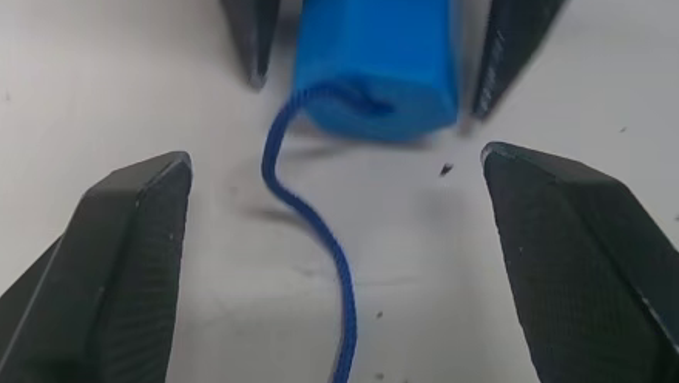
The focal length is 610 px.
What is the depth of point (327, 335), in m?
0.102
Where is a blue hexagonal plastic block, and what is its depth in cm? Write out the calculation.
Pixel: (378, 13)
Edge pixels: (300, 37), (456, 37)
Span in the image = 456 - 300 = 156 px
Actual span ≈ 2.8 cm
Distance from the camera = focal length × actual span / span in the image = 610 × 2.8 / 156 = 10.9 cm
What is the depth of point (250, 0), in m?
0.113
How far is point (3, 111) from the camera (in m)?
0.122
